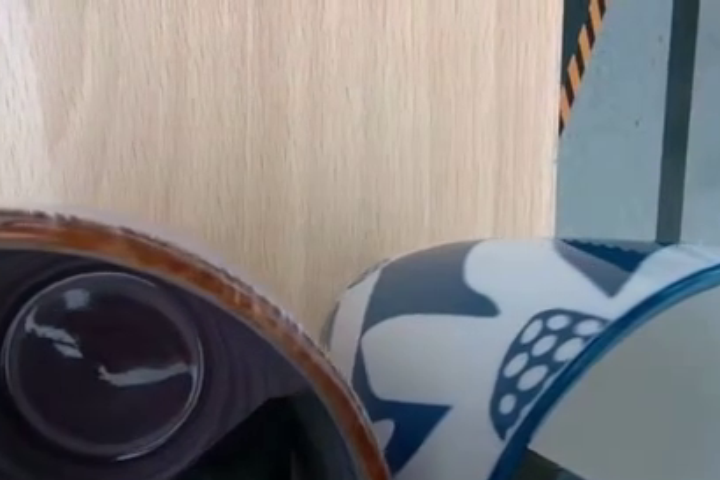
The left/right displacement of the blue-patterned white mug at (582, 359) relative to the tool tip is 2.4 cm to the right.
